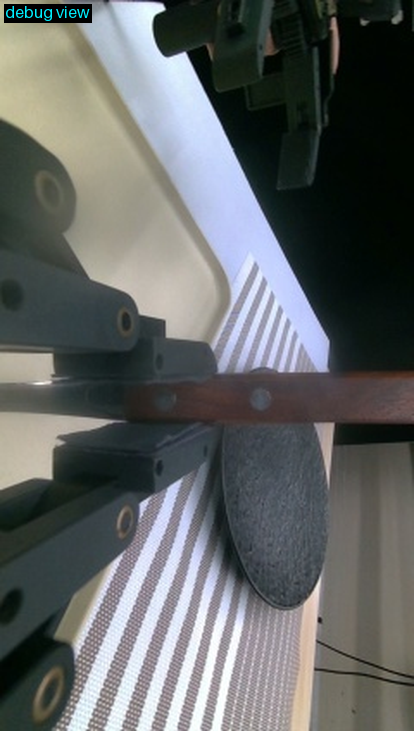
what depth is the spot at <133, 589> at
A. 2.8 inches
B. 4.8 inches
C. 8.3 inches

C

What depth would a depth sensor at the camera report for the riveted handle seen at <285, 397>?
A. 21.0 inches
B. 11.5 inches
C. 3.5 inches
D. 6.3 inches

C

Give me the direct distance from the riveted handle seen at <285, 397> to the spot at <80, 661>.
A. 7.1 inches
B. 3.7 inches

A

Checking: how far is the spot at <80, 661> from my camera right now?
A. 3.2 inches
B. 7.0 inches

B

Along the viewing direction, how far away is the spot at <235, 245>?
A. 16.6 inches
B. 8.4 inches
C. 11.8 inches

A

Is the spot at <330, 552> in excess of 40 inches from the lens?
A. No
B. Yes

B

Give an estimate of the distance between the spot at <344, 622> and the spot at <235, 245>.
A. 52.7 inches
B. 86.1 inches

A

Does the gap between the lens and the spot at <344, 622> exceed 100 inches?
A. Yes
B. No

B

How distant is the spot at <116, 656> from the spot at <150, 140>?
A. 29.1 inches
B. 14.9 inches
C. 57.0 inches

B

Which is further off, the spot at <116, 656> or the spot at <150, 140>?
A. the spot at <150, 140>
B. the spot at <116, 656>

A

